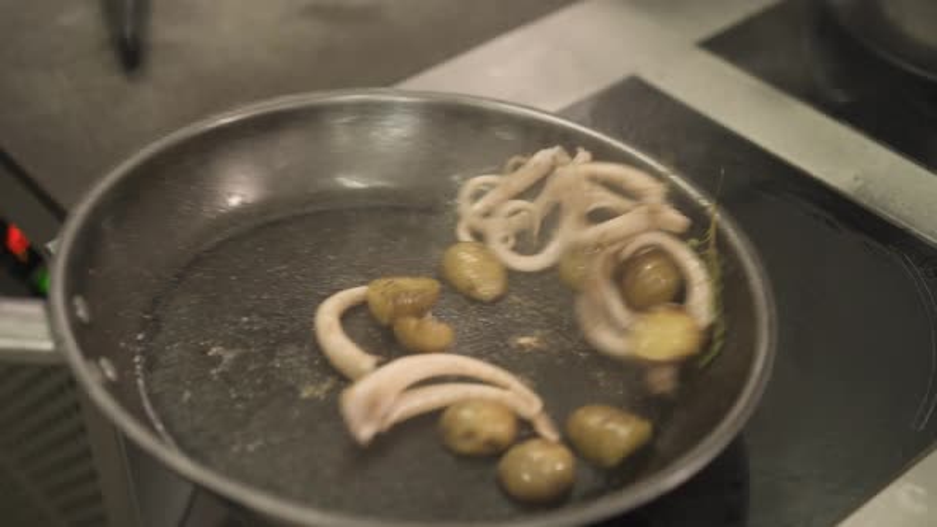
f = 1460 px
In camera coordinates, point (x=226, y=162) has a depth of 71.4 cm.
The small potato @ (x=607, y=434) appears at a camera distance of 59.1 cm.
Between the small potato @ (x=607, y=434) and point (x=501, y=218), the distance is 14.7 cm.
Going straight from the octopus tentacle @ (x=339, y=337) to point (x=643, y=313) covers 13.6 cm.
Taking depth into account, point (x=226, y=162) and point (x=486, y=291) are 14.9 cm apart.
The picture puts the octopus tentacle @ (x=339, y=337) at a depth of 63.3 cm.
